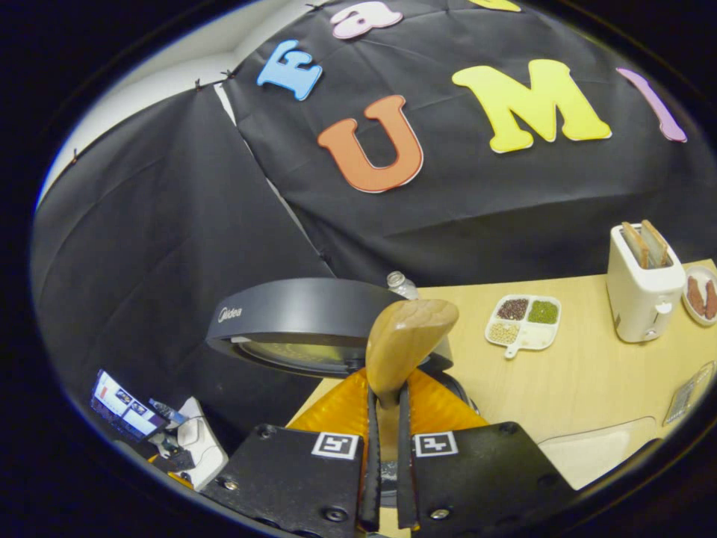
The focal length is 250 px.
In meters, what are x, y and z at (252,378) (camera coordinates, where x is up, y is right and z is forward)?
(-0.611, -0.550, 1.008)

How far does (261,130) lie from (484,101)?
28.68 inches

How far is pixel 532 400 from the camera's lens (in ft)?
0.903

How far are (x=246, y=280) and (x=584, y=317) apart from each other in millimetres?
1093

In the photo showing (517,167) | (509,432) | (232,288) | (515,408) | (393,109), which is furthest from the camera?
(232,288)

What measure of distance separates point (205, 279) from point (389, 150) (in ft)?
3.069

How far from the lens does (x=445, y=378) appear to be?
0.264 metres

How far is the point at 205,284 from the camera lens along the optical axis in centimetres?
92.8

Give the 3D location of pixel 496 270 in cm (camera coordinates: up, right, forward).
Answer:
(-0.3, 42.5, 66.0)

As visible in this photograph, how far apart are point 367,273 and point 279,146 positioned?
0.635 meters

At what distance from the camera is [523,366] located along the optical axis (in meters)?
0.348

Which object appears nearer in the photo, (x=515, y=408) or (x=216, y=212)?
(x=515, y=408)

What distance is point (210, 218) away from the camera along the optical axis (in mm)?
798

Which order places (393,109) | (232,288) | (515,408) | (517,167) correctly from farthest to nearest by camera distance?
(232,288) → (393,109) → (517,167) → (515,408)

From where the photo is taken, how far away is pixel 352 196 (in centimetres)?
77.3

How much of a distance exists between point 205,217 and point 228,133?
380 mm

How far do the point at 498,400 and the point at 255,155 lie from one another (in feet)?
3.504

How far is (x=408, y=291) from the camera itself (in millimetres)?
510

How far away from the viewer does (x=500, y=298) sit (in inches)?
21.53

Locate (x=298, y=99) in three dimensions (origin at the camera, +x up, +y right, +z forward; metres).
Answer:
(0.656, -0.229, 0.611)

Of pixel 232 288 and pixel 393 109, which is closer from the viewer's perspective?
pixel 393 109

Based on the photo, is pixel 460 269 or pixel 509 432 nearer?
pixel 509 432

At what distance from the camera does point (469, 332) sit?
51.2 centimetres
